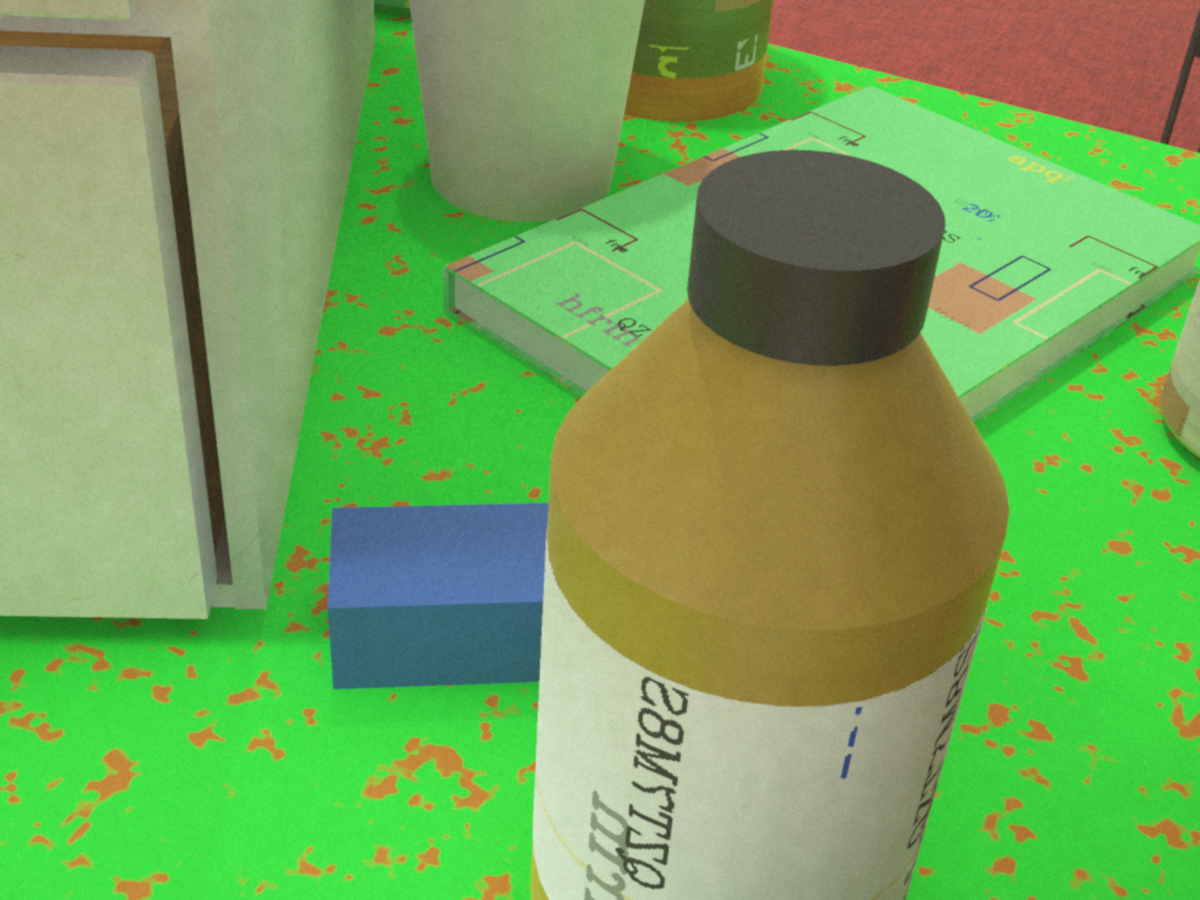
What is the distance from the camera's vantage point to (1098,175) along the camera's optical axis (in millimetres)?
498

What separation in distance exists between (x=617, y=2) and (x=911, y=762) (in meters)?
0.26

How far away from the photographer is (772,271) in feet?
0.59

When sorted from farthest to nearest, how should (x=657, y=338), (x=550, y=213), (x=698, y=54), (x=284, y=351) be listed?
(x=698, y=54) → (x=550, y=213) → (x=284, y=351) → (x=657, y=338)

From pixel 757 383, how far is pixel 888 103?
0.33m

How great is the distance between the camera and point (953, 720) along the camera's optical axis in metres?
0.22

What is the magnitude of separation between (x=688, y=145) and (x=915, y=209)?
31.4 cm

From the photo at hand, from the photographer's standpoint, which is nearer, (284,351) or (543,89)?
(284,351)

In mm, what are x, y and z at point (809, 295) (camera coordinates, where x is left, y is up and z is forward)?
(-24, 18, 181)

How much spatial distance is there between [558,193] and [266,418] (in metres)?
0.16

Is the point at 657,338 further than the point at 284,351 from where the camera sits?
No

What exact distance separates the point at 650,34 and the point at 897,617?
33.8 centimetres

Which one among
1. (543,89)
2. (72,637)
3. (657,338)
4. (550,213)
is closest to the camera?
(657,338)

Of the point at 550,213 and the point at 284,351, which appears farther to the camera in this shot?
the point at 550,213

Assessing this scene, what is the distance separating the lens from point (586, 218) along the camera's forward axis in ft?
1.41

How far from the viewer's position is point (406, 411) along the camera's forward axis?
14.85 inches

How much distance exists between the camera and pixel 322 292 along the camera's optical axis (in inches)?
16.05

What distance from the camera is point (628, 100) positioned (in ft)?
1.67

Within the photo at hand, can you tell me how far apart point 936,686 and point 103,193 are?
0.15 metres

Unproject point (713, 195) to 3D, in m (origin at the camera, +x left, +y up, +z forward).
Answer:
(-0.014, 0.031, 0.191)

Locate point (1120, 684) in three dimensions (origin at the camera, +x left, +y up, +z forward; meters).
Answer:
(-0.104, -0.047, 0.317)

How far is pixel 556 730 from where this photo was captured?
22.8cm

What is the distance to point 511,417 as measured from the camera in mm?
378
